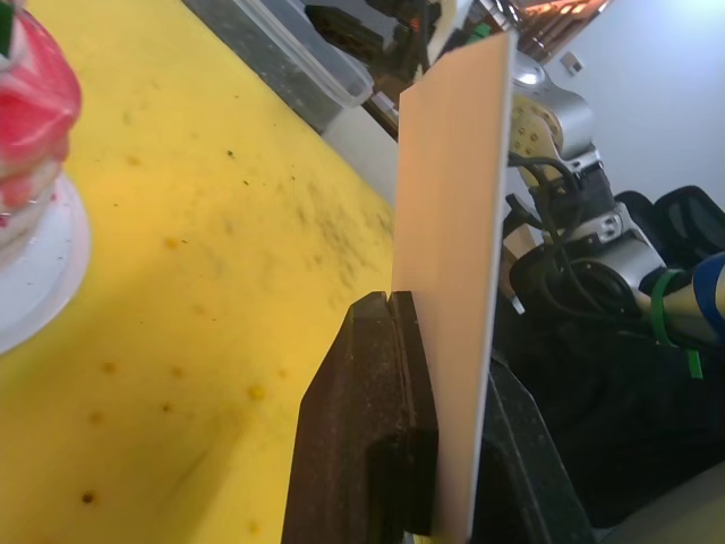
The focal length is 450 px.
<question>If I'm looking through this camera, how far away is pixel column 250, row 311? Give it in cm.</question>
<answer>21.8 centimeters, roughly.</answer>
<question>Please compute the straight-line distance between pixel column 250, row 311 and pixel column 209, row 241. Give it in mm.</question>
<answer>About 42 millimeters, straight-line.</answer>
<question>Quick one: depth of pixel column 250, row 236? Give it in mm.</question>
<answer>Pixel column 250, row 236 sits about 252 millimeters away.</answer>
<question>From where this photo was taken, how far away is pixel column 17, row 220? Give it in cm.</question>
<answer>Close to 12.9 centimeters.</answer>
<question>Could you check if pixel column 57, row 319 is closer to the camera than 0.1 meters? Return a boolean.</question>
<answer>false</answer>
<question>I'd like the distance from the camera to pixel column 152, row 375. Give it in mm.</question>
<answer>About 162 millimeters.</answer>
